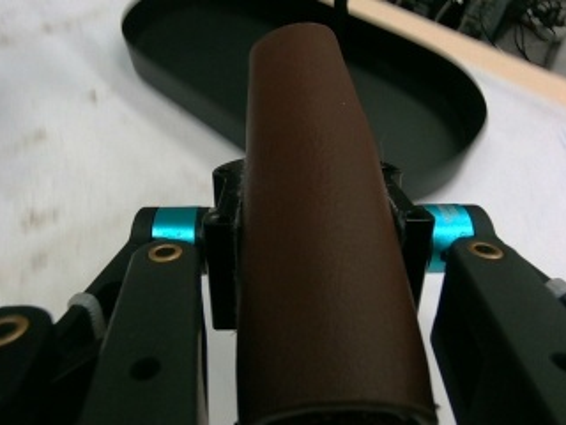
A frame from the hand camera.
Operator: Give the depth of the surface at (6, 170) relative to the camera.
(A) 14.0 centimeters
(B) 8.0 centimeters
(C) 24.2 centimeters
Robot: (C) 24.2 centimeters
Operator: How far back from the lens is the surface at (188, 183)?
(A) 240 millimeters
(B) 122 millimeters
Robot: (A) 240 millimeters
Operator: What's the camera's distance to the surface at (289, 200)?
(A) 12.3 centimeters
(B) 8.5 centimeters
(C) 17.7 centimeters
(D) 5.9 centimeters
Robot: (B) 8.5 centimeters
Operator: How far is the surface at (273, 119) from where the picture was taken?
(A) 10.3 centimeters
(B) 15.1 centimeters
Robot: (A) 10.3 centimeters
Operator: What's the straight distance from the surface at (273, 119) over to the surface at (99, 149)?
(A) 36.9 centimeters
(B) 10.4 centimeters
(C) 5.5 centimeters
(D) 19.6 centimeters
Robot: (D) 19.6 centimeters
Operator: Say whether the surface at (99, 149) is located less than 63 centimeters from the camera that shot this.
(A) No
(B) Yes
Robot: (B) Yes
